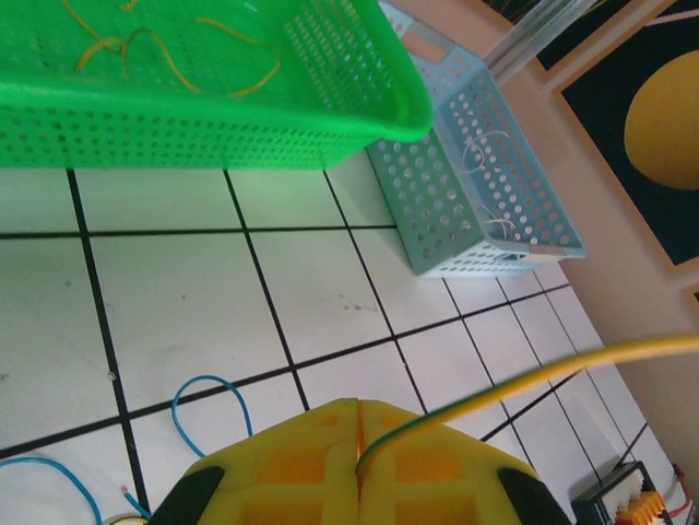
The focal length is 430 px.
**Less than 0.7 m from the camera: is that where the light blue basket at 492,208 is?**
yes

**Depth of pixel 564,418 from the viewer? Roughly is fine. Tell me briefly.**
Somewhere near 0.44 m.

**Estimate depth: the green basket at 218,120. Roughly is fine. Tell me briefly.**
Depth: 0.20 m.

